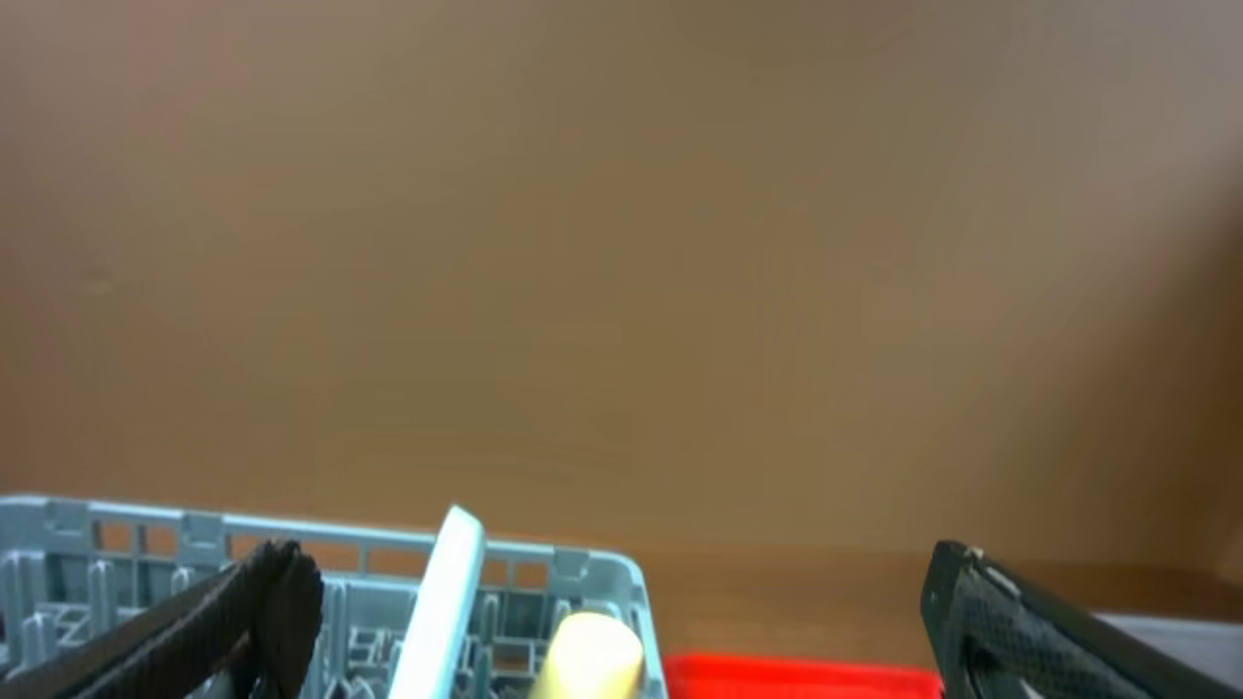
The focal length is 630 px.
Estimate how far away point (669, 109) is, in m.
0.603
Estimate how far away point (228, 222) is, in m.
0.576
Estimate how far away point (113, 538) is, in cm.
47.1
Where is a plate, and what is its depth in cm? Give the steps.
Location: (445, 602)
Edge pixels: (416, 599), (469, 614)
Size in pixels = √((469 - 416)² + (614 - 599)²) = 55 px
True size ≈ 2.5 cm
Depth = focal length × true size / size in pixels = 630 × 2.5 / 55 = 28.6 cm
